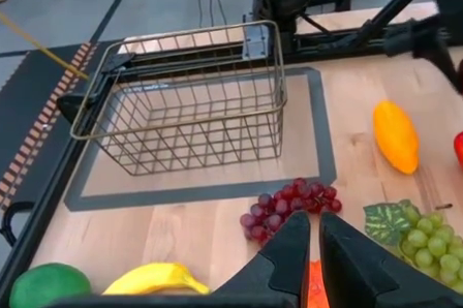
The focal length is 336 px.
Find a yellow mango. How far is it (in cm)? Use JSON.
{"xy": [395, 138], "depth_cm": 45.5}
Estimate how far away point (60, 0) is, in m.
3.130
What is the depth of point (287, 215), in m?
0.413
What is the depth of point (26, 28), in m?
2.828
